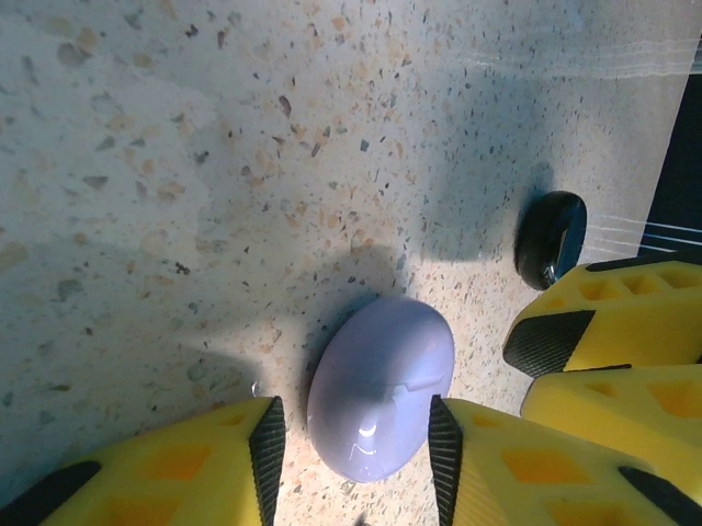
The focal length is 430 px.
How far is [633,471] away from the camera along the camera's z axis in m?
0.061

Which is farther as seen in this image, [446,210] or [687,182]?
[687,182]

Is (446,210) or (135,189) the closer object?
(135,189)

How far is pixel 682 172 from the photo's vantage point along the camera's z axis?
0.650 metres

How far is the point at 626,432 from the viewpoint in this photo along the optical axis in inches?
3.40

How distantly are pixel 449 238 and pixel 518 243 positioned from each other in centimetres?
7.0

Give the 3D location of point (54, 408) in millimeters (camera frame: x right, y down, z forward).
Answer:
(-44, 22, 62)

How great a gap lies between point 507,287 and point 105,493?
0.610ft

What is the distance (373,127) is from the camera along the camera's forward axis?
4.04 inches

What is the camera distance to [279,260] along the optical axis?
0.090 m

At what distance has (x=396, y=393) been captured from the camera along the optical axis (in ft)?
0.323

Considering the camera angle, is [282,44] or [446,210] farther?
[446,210]

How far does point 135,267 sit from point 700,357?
148 mm

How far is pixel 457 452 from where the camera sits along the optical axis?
0.239 ft

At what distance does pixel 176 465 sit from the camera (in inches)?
2.51

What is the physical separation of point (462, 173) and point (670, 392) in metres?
0.084

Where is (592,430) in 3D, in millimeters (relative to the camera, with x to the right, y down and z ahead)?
(52, 36, 92)
